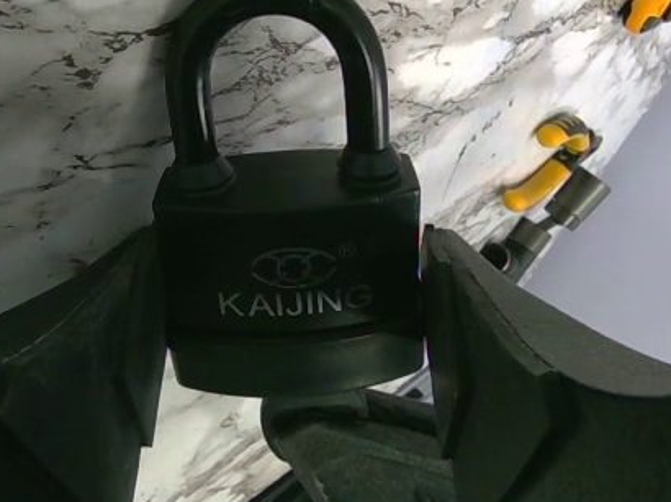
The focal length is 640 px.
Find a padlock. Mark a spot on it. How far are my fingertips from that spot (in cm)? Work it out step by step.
Where the fingertips would meet: pixel (298, 243), depth ≈ 14.9 cm
Padlock: pixel (285, 228), depth ≈ 12.0 cm
Ahead = object depth - fingertip depth = 12.0 - 14.9 = -2.9 cm
Right of the fingertips ≈ -0.1 cm
Down from the fingertips ≈ -0.6 cm
Total distance = √(ahead² + right² + down²) = √((-2.9)² + (-0.1)² + (-0.6)²) = 3.0 cm
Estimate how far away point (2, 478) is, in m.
0.065
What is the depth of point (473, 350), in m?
0.091
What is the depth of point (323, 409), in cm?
16.0
